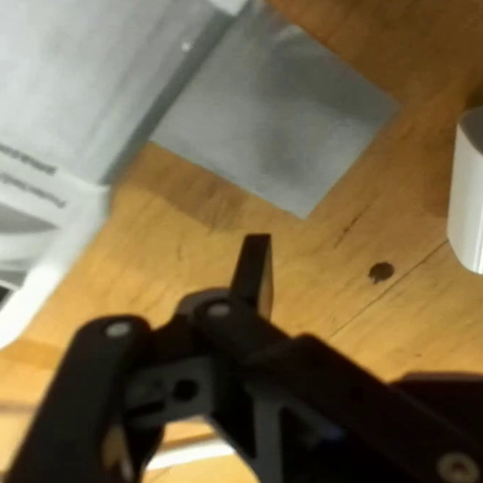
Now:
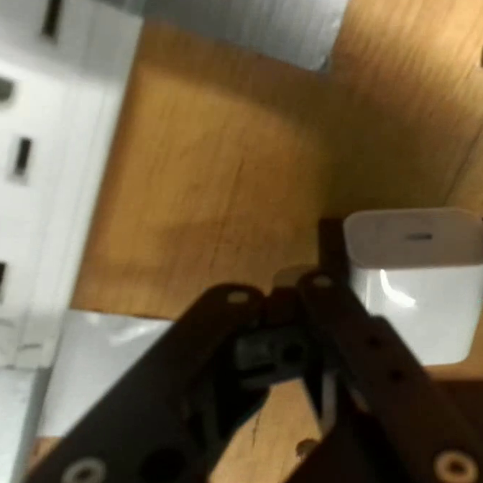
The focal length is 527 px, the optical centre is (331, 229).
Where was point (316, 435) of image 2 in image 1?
[396, 263]
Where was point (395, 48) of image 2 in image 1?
out of view
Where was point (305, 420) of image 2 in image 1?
[397, 242]
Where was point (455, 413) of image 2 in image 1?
on the gripper
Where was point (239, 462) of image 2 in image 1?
[313, 259]
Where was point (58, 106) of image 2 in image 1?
out of view
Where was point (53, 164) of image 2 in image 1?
out of view
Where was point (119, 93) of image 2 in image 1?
out of view
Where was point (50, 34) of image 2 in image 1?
out of view
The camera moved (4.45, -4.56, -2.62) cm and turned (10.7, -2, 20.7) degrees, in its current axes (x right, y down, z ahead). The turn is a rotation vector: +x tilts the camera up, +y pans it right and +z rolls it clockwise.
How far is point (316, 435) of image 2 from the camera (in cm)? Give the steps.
Same point in image 1: (396, 263)
Lens distortion: small
Corrected for the turn = (396, 263) rotated by (-10.7, 2, -20.7) degrees = (442, 333)
Disparity in x = 442 - 316 = 126 px
Pixels from centre = 442 - 331 = 111 px
Depth = (focal length * move right - pixels from centre * move ahead) / disparity = (527 * 4.45 - 111 * (-2.62)) / 126 = (2345.15 - (-290.82)) / 126 = 2635.97 / 126 = 20.9 cm
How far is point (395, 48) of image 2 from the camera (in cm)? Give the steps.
Same point in image 1: out of view, so can't triangulate
Estimated depth ≈ 15.3 cm
